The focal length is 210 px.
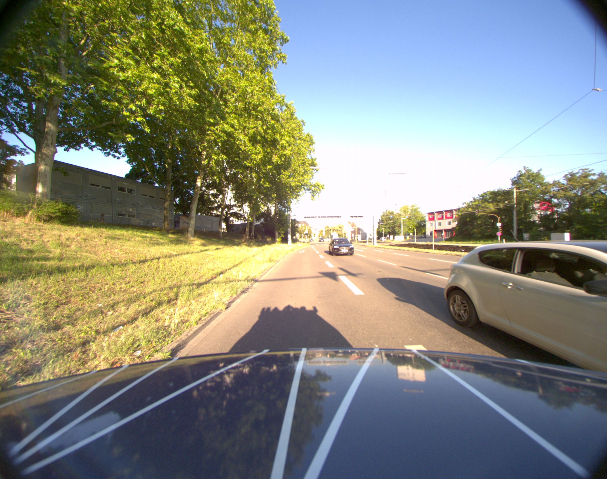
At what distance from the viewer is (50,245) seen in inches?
289

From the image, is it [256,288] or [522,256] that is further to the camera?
[256,288]

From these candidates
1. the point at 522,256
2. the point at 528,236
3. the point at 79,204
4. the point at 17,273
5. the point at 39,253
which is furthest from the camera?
the point at 528,236

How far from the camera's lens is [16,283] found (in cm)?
462

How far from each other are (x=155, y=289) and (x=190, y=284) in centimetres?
117

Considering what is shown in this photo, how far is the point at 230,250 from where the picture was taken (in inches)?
778

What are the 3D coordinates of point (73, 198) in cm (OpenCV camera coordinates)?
(-2237, -415, 2061)

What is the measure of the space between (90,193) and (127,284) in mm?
23760

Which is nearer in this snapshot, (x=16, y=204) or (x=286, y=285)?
(x=286, y=285)

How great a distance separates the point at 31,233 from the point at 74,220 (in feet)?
8.73

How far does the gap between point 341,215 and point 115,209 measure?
32501 mm

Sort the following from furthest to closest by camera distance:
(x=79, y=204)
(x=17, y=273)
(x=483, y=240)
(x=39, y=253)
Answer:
1. (x=483, y=240)
2. (x=79, y=204)
3. (x=39, y=253)
4. (x=17, y=273)

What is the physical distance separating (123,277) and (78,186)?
905 inches

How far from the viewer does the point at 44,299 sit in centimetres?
438

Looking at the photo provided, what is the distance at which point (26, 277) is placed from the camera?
16.2ft

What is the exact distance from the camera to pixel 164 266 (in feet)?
29.6

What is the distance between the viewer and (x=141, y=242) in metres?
12.0

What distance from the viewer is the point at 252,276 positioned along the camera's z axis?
9.52m

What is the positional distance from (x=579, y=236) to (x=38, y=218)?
2228 inches

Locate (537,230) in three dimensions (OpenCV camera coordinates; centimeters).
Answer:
(4246, -207, 3889)

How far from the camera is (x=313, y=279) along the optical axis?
9109 mm

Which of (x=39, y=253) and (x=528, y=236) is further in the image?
(x=528, y=236)

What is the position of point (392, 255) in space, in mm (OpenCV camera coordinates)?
(7806, 1247, 18855)
